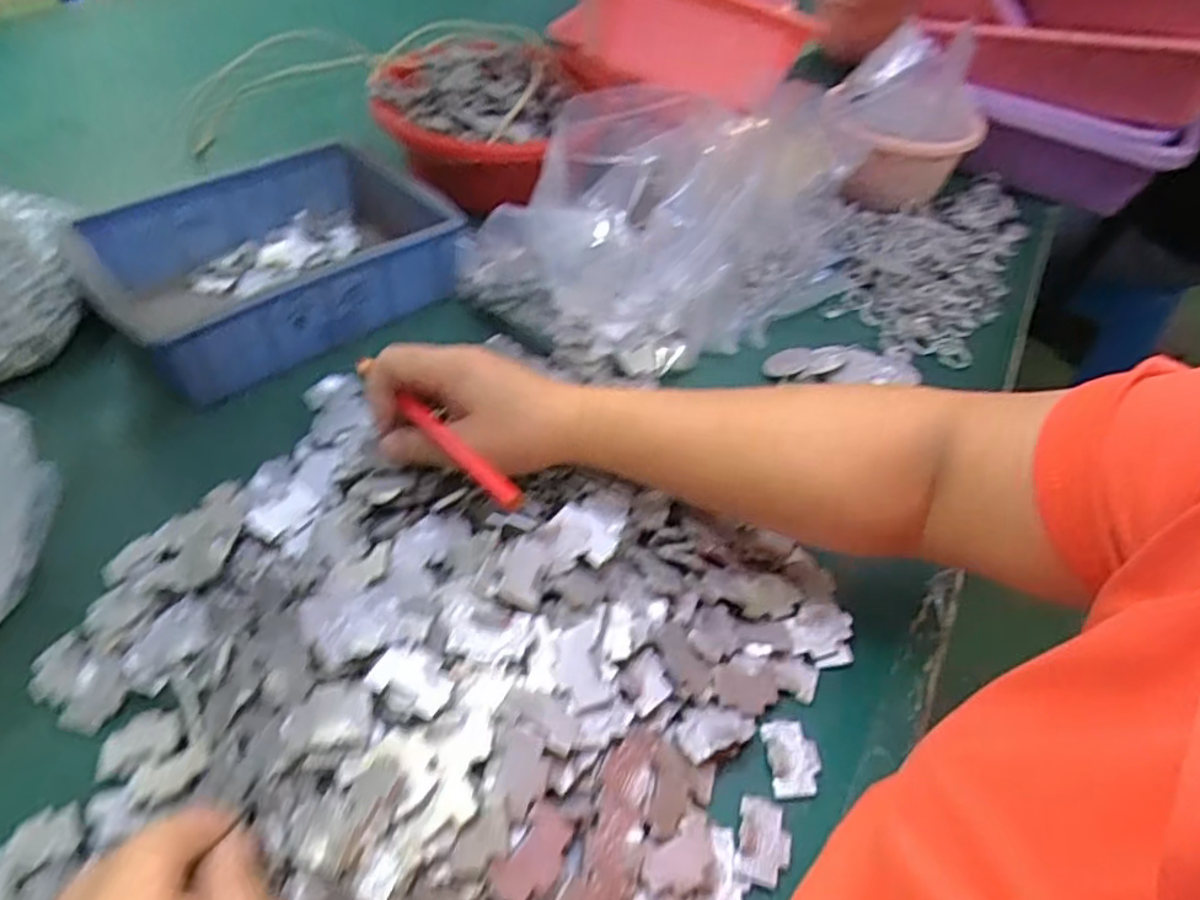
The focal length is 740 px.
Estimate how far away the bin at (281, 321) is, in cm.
56.9
